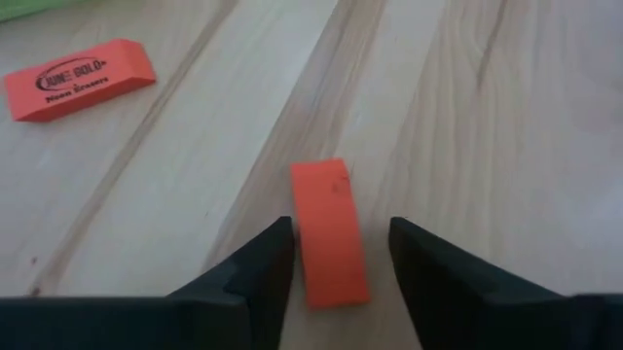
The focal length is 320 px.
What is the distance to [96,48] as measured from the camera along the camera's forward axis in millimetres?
112

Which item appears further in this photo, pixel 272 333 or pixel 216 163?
pixel 216 163

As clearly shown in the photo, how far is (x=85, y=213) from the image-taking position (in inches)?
3.96

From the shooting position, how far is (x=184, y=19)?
124 millimetres

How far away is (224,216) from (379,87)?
7.3 centimetres

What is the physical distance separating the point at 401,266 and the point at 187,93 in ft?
0.310

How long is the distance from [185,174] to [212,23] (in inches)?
2.47

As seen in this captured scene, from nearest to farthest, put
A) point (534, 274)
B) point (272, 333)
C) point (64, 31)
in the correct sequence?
point (272, 333) → point (534, 274) → point (64, 31)

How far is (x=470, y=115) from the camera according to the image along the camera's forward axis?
116 mm

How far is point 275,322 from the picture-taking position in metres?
0.082

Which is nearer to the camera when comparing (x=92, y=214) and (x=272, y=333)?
(x=272, y=333)

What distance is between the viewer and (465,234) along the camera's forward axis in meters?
0.103

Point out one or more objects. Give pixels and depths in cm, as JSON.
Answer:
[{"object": "small orange block", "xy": [330, 233], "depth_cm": 9.7}, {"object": "printed orange eraser", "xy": [79, 78], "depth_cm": 10.9}]

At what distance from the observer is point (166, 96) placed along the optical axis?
114 millimetres

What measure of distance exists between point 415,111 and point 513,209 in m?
0.047

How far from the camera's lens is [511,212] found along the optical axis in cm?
10.6

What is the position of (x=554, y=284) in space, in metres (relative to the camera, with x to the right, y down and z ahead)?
(0.077, 0.034, 0.099)

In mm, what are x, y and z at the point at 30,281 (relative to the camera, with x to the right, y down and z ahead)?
(-85, 31, 94)
